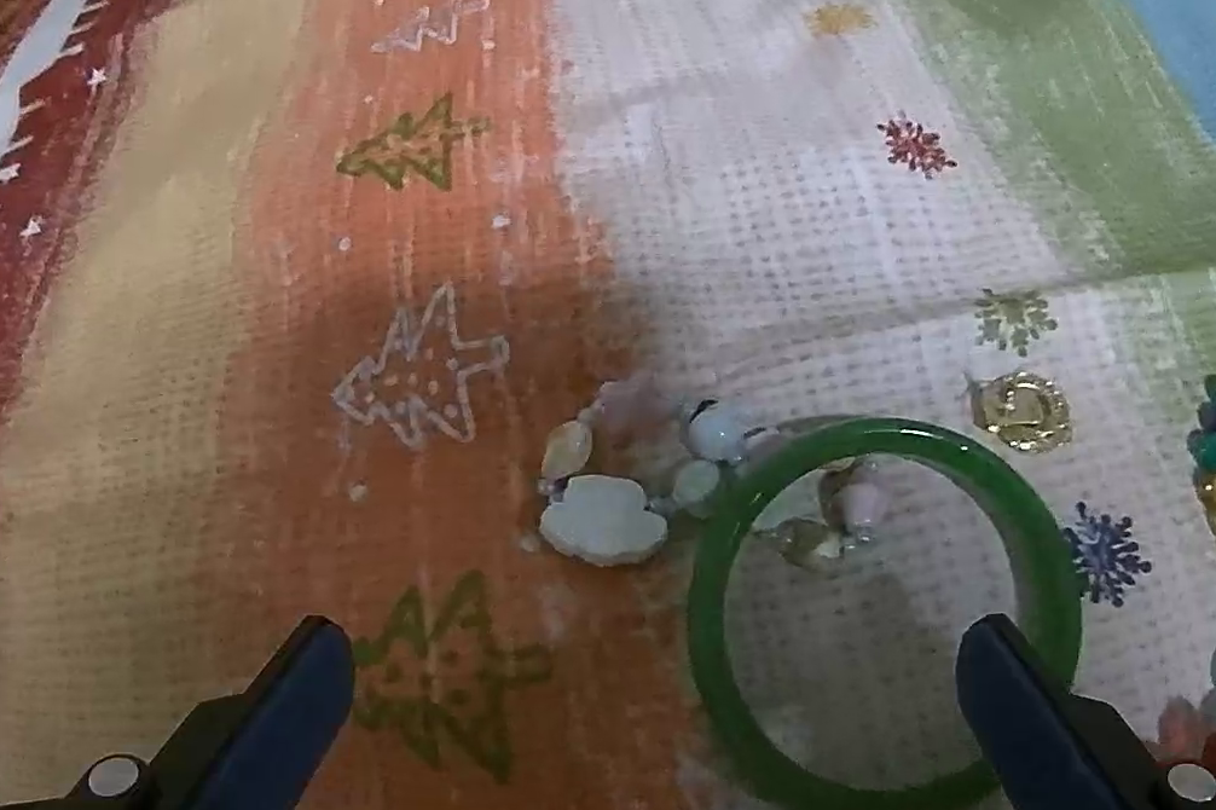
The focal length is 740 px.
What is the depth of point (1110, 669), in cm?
11.9
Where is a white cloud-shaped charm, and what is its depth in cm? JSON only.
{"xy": [598, 524], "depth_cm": 13.7}
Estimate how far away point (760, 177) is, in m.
0.175
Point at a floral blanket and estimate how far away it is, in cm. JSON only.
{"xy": [928, 27], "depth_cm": 20.8}
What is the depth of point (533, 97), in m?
0.192
